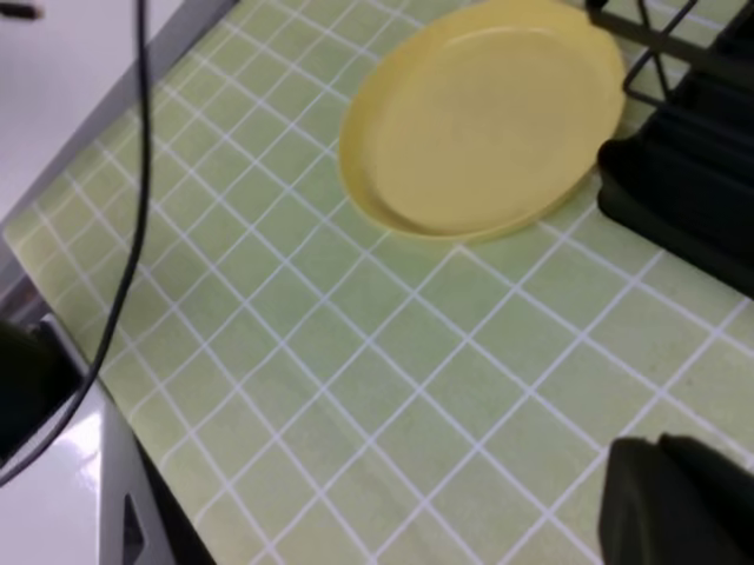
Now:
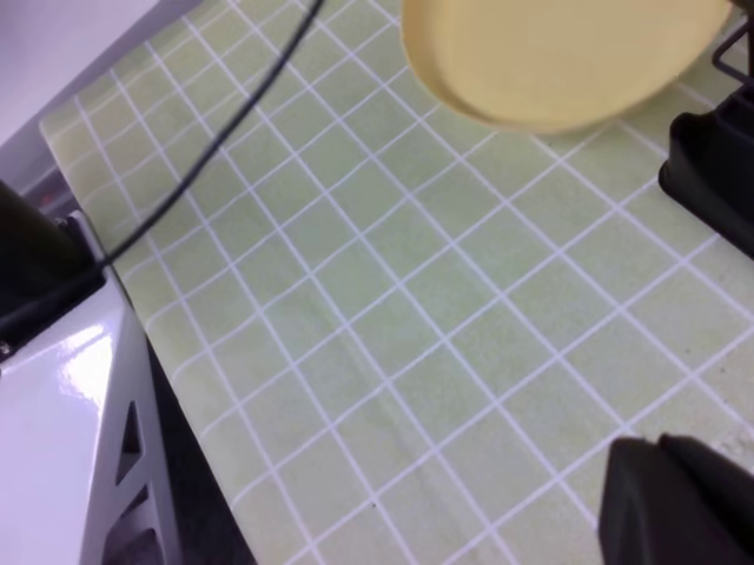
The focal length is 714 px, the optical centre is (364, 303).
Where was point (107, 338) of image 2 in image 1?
[92, 436]
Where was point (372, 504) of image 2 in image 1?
out of view
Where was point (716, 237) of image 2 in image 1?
[663, 252]
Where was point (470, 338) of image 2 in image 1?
[444, 385]
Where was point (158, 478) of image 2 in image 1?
[164, 563]
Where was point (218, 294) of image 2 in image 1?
[195, 377]
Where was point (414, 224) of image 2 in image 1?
[374, 280]
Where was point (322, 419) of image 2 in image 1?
[311, 487]
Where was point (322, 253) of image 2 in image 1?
[290, 321]
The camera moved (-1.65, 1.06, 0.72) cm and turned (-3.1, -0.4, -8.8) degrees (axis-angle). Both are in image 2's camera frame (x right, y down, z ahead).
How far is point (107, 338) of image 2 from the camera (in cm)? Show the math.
In image 1: (92, 436)
Lens distortion: small
Corrected for the turn = (92, 436) rotated by (3.1, 0.4, 8.8) degrees = (86, 354)
Parallax in x = 86 - 107 = -21 px
Pixels from centre = 86 - 364 = -278 px
Depth = (focal length · move right - pixels from centre · move ahead) / parallax = (714 · (-1.65) - (-278) · 0.72) / (-21) = (-1178.1 - (-200.16)) / (-21) = -977.94 / (-21) = 46.6 cm
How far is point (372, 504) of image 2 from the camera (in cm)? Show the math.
In image 1: out of view, so can't triangulate
Estimated depth ≈ 35.5 cm
